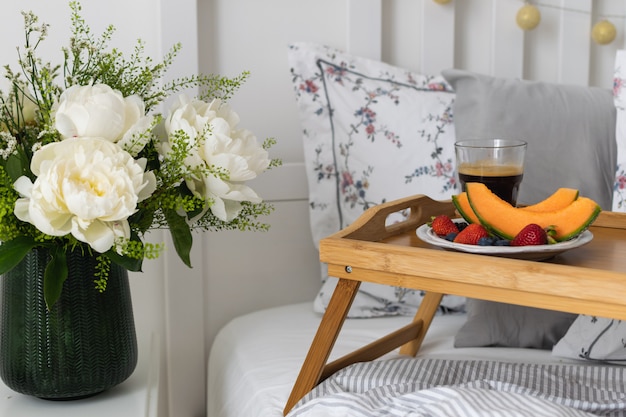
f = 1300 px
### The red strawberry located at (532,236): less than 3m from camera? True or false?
true

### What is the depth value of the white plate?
about 1.59m

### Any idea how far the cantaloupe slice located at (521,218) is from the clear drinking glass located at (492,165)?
about 0.14m

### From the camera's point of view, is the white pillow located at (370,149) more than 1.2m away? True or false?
true

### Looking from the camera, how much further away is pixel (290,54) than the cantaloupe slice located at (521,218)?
about 0.59m

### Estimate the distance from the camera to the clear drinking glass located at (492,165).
about 1.79m

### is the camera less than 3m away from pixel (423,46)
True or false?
true

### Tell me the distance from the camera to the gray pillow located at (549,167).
about 2.13m

